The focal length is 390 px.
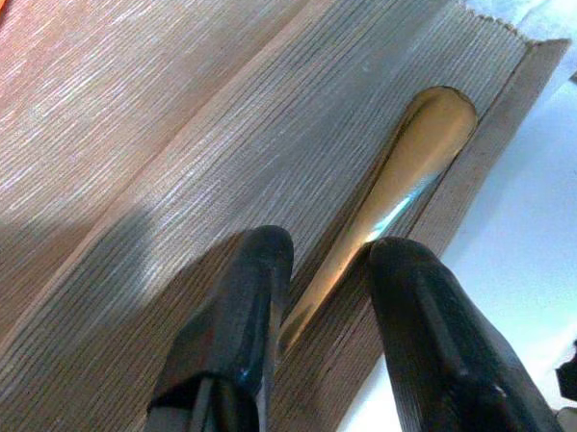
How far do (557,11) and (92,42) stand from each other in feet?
0.49

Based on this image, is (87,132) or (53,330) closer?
(53,330)

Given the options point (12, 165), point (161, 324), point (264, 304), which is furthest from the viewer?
point (12, 165)

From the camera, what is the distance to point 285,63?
10.4 cm

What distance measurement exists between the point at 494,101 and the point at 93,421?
0.13 m

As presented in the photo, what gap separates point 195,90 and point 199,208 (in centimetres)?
3.8

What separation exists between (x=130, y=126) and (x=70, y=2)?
0.191 feet

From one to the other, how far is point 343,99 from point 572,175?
7.4 cm

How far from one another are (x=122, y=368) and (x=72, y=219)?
0.131 feet

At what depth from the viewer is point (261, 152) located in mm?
102

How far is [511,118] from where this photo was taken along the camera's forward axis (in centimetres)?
11.7

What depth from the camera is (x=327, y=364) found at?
0.315ft

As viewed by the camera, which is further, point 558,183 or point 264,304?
point 558,183

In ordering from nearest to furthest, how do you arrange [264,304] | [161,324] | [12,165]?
[264,304]
[161,324]
[12,165]

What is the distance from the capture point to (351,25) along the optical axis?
0.11 meters

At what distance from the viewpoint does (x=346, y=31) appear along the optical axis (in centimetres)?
10.6

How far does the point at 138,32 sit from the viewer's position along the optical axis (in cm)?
12.6

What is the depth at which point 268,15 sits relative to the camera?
0.397 ft

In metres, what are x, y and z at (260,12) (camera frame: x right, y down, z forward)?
(-0.009, -0.063, 0.123)

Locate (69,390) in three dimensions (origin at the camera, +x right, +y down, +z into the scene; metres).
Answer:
(-0.046, 0.037, 0.083)

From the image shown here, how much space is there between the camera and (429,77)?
0.385 ft

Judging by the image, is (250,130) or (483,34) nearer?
(250,130)

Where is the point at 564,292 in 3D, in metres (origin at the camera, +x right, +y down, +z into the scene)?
(0.075, 0.021, 0.106)
